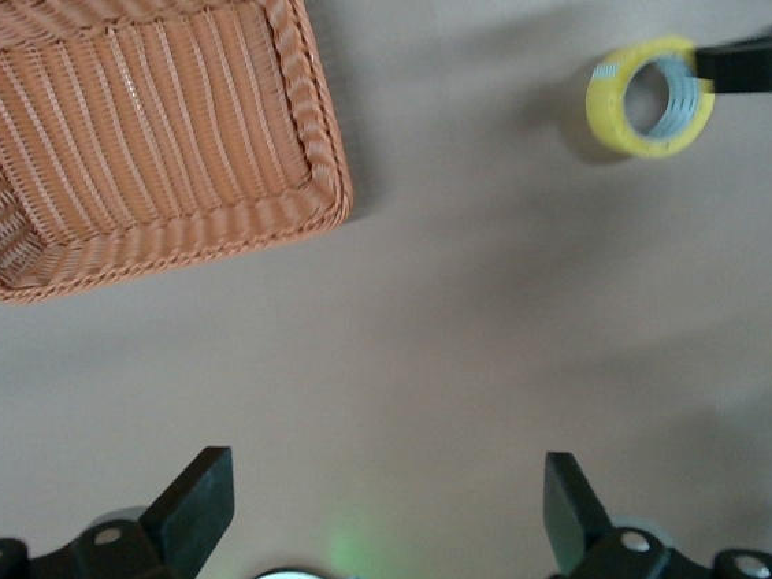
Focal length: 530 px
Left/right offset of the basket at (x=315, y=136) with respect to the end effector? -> 8.7 centimetres to the left
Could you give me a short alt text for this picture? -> A woven basket and a roll of yellow tape seen from above on a plain grey surface, with black gripper parts at the edges.
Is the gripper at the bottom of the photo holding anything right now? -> No, its jaws are open and empty.
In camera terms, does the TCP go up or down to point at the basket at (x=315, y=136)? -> Up
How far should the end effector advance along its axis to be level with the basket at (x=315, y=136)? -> About 33.0 centimetres
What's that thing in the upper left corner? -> It's an empty, orange-brown woven basket.
